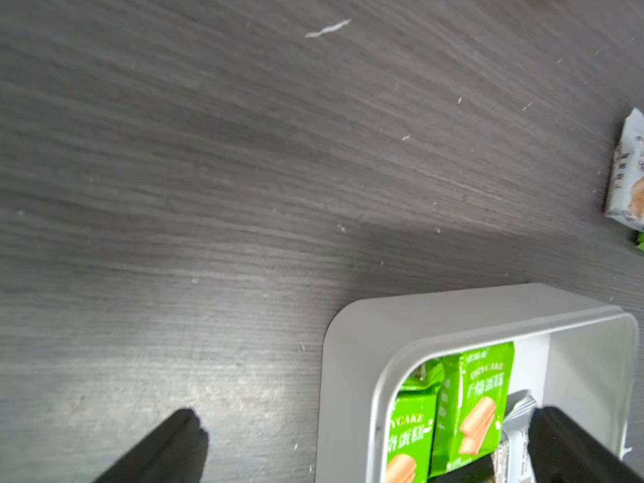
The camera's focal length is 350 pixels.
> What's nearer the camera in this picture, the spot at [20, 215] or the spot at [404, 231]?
the spot at [20, 215]
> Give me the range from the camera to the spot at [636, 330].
19.4 centimeters
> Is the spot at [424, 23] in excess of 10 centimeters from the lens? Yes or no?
yes
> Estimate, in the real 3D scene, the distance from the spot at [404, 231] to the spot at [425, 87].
7.3 centimeters
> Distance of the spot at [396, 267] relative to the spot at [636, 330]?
15.2 centimeters
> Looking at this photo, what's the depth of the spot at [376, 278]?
18.6 centimeters
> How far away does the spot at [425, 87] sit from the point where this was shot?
18.2 centimeters
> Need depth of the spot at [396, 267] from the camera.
19.0 centimeters
